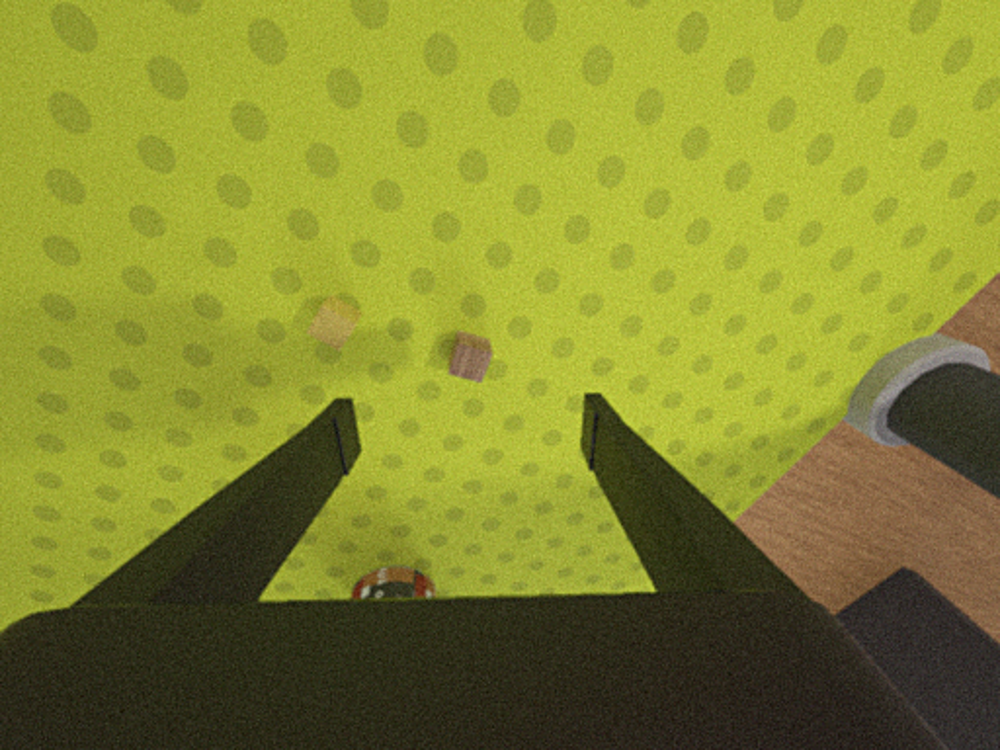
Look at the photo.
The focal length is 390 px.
Work out how the tool tip must move in its own frame to touch the block near column 334, row 323.
Left: 7.7 cm, up: 1.6 cm, forward: 8.1 cm.
What is the vertical displacement of the spot at column 807, row 172 from the gripper axis in the gripper's own frame?
Up: 9.2 cm.
Fingertip proximity: the block near column 469, row 356 or the spot at column 725, row 141?
The block near column 469, row 356.
To get the spot at column 639, row 586 straight ahead of the gripper, up or down in its camera view?
Down.
State the lateral offset of the spot at column 807, row 172 with respect to the gripper tips.
Right: 18.7 cm.
State whether the spot at column 639, row 586 appears left or right of the gripper.
Right.
